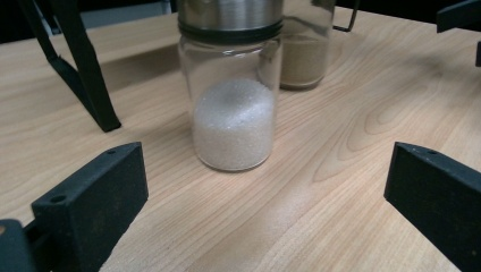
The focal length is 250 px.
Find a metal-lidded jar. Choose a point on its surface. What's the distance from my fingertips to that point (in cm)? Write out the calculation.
Where the fingertips would meet: pixel (261, 152), depth ≈ 11.4 cm
Metal-lidded jar: pixel (231, 102), depth ≈ 13.8 cm
Ahead = object depth - fingertip depth = 13.8 - 11.4 = 2.4 cm
Right of the fingertips ≈ -1.4 cm
Down from the fingertips ≈ -2.6 cm
Straight-line distance = √(ahead² + right² + down²) = √(2.4² + (-1.4)² + (-2.6)²) = 3.8 cm
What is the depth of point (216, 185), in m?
0.158
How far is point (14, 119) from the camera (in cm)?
21.4
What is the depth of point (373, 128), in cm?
20.2
